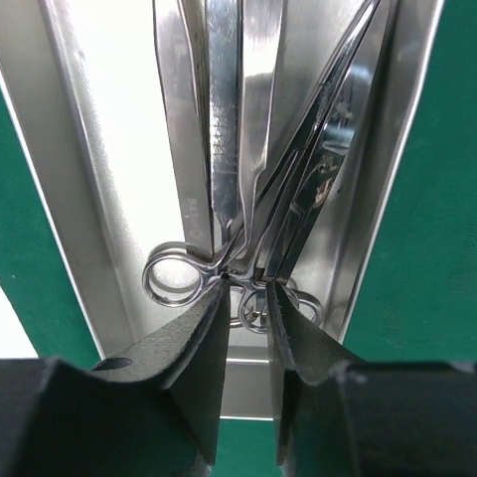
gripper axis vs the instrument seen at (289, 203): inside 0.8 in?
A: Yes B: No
B: No
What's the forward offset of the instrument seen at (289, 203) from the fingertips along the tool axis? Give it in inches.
0.3 in
